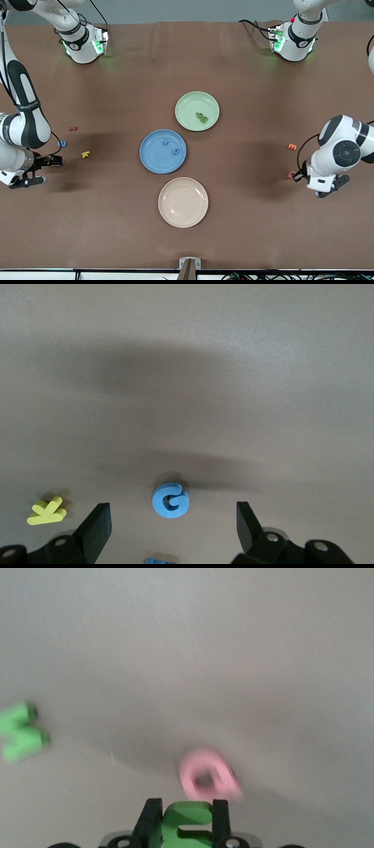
Estimate the camera's range to the pink letter at (209, 776).
A. 10.4 cm
B. 92.1 cm
C. 21.6 cm
D. 44.6 cm
=> C. 21.6 cm
What's the depth to the green letter at (184, 845)?
A. 3.5 cm
B. 1.7 cm
C. 15.2 cm
D. 7.3 cm
=> C. 15.2 cm
depth from camera for the surface at (197, 615)
A. 30.1 cm
B. 20.0 cm
=> B. 20.0 cm
what's the real distance the pink letter at (209, 776) to the surface at (173, 626)
A. 5.9 cm
B. 9.8 cm
C. 16.2 cm
=> B. 9.8 cm
Quick one: depth of the surface at (303, 671)?
A. 9.2 cm
B. 19.5 cm
C. 41.0 cm
D. 86.3 cm
=> B. 19.5 cm
camera to the surface at (313, 796) distance pls
A. 12.5 cm
B. 7.5 cm
C. 20.8 cm
D. 4.5 cm
=> C. 20.8 cm
